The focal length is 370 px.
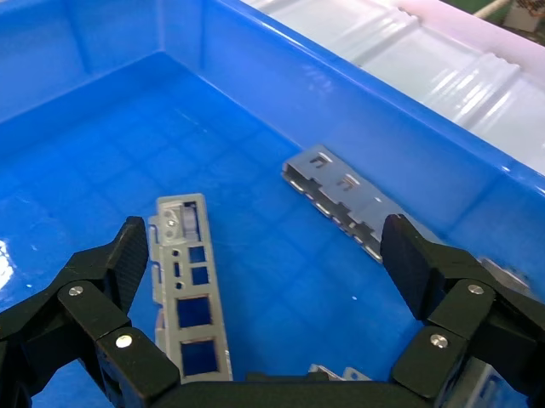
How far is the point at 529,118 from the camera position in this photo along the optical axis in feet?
1.145

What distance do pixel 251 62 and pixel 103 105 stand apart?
11.6 centimetres

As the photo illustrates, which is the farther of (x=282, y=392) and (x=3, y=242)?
(x=3, y=242)

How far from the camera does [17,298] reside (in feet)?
0.592

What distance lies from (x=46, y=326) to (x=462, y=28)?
47.1cm

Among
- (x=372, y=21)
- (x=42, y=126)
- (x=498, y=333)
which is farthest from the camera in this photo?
(x=372, y=21)

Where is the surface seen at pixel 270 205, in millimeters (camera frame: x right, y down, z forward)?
(-2, 1, 239)

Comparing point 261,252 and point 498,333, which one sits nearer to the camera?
point 498,333

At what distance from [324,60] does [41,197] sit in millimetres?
194

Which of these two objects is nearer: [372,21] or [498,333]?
[498,333]

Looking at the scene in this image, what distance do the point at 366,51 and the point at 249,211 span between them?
23.9 cm

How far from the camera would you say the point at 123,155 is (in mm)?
247

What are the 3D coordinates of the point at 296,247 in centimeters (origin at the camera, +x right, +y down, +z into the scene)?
(1.4, 2.6, 22.3)

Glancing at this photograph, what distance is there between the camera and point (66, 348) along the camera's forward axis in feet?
0.328

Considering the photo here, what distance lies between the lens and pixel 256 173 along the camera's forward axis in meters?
0.253

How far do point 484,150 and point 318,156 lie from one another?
0.093 meters

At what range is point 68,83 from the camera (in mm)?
269

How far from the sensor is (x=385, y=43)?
1.284ft

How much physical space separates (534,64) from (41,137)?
45.2 centimetres

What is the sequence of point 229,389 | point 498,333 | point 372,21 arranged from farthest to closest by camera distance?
point 372,21, point 498,333, point 229,389

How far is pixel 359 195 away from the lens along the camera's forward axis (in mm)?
235

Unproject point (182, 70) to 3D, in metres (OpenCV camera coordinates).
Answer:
(-0.076, -0.113, 0.308)

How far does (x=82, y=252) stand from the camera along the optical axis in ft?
0.399
